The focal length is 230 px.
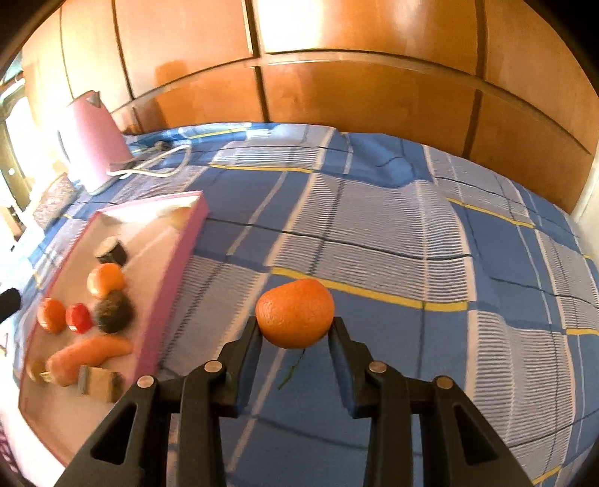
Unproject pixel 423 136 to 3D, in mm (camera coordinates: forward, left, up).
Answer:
(313, -225, 217)

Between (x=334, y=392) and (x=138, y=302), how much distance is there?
0.175 meters

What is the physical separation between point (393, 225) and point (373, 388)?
177 millimetres

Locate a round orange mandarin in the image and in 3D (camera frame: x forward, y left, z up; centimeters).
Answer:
(295, 312), at (10.6, 0.0, -2.4)

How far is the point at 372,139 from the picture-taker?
30.8 centimetres

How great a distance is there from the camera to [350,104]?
1.042 feet

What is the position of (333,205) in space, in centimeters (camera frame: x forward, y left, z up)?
(23.4, -4.1, 5.8)

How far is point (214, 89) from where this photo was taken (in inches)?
13.61

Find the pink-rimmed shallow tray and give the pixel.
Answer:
[175,239]

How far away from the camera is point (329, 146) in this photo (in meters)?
0.287

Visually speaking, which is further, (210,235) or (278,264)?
(210,235)

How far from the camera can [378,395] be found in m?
0.065

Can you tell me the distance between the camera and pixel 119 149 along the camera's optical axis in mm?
353

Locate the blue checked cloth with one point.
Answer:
(374, 232)

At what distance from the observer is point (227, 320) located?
159mm

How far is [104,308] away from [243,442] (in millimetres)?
142

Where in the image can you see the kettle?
(95, 139)

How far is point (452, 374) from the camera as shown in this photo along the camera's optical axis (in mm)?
113

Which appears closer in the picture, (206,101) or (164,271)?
(164,271)

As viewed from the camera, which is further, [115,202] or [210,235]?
[115,202]

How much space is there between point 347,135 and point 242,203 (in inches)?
8.74
